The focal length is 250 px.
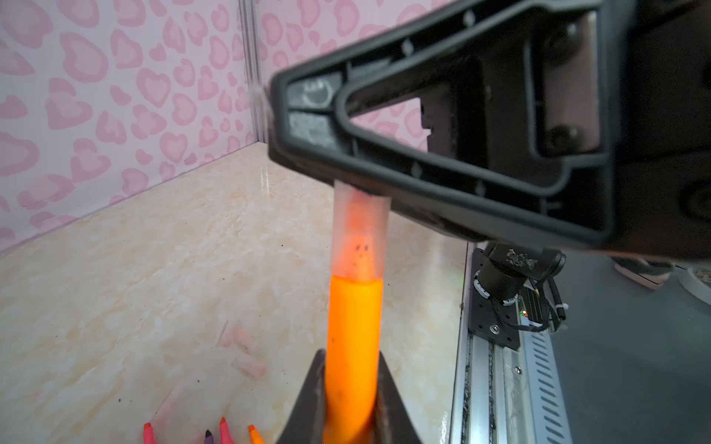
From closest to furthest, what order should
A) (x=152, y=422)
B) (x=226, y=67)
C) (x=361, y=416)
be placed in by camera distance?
(x=361, y=416), (x=152, y=422), (x=226, y=67)

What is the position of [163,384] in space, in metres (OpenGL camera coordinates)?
(-0.213, -0.178, -0.291)

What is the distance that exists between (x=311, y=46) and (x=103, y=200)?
2.021ft

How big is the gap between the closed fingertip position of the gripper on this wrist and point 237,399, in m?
0.269

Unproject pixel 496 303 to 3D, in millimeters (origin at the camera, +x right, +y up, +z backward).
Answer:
(247, -126, -408)

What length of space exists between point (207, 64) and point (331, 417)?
82.1 centimetres

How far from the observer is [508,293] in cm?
39.7

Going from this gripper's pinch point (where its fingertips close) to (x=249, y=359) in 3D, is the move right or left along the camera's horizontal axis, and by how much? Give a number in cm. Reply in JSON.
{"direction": "left", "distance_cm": 12.3}

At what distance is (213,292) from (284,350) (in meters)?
0.149

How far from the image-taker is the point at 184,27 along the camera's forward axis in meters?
0.583

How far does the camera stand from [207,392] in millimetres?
289

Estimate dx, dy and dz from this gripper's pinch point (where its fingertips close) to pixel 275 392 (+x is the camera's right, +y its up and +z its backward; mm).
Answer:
(-83, -139, -202)

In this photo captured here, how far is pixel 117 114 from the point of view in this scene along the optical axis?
52.2cm

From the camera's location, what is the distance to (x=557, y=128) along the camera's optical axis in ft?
0.199

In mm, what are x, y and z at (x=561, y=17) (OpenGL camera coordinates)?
(50, 44, -58)

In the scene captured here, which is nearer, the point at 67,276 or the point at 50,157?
the point at 67,276

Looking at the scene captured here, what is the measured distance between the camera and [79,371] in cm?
29.2

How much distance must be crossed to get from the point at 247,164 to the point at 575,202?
2.508 feet

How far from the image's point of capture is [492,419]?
0.299m

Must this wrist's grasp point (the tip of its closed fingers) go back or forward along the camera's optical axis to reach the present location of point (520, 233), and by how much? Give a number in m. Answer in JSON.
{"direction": "back", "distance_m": 0.031}

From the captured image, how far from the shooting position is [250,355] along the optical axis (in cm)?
32.4

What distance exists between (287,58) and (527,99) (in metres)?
0.823

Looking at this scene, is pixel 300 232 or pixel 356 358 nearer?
pixel 356 358

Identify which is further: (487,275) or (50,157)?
(50,157)

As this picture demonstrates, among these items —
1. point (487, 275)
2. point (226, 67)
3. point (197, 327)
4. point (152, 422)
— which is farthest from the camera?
point (226, 67)

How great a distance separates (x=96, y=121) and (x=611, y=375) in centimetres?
96.2

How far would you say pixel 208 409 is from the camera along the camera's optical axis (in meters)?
0.277
